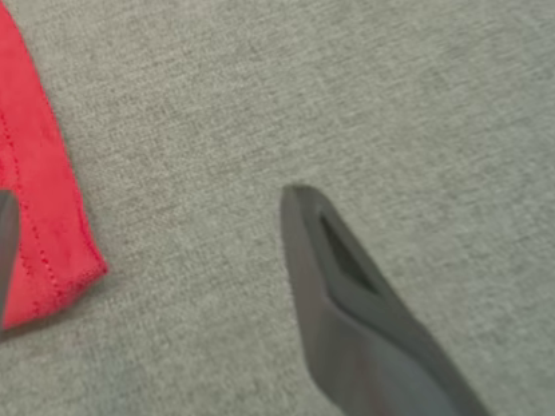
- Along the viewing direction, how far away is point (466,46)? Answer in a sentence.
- Point (466,46) appears at a camera distance of 17cm.
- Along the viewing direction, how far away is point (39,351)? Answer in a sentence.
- Point (39,351) appears at a camera distance of 13cm.
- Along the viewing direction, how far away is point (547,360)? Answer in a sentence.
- Point (547,360) appears at a camera distance of 14cm.
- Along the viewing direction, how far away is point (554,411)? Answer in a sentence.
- Point (554,411) appears at a camera distance of 13cm.
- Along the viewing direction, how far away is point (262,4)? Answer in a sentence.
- Point (262,4) appears at a camera distance of 18cm.
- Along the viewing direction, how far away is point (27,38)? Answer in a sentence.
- Point (27,38) appears at a camera distance of 18cm.
